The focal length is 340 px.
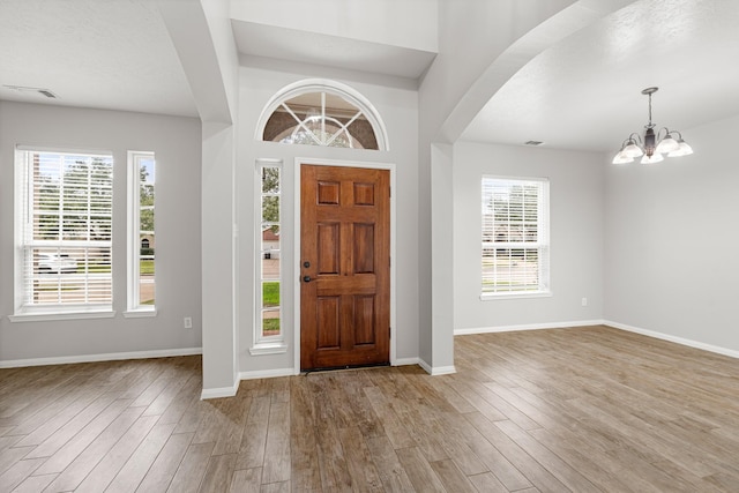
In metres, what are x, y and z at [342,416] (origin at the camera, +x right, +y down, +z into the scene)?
(-0.21, 1.29, 2.58)

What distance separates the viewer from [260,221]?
3.41 meters

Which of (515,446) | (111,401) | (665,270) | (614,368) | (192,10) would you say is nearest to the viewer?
(192,10)

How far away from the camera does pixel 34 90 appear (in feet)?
11.2

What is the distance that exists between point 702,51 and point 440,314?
10.0 ft

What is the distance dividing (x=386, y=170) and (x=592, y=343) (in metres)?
3.68

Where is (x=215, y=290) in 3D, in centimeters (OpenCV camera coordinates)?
(-135, 38, 296)

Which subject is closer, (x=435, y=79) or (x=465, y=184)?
(x=435, y=79)

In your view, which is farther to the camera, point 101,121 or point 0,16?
point 101,121

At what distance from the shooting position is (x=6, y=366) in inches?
143

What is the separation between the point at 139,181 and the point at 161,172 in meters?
0.33

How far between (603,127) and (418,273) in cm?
325

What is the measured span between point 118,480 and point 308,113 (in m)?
3.28

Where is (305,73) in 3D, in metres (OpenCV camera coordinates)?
(-0.64, -1.74, 3.40)

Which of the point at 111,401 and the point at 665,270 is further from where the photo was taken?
the point at 665,270

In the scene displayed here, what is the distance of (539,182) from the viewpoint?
555 centimetres

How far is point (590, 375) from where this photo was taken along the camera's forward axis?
342 cm

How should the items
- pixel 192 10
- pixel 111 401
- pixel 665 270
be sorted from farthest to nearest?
1. pixel 665 270
2. pixel 111 401
3. pixel 192 10

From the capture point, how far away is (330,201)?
3508mm

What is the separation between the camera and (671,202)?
15.7 ft

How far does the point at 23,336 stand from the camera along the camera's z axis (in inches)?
145

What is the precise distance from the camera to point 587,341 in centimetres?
469

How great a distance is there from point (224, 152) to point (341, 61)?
148 cm
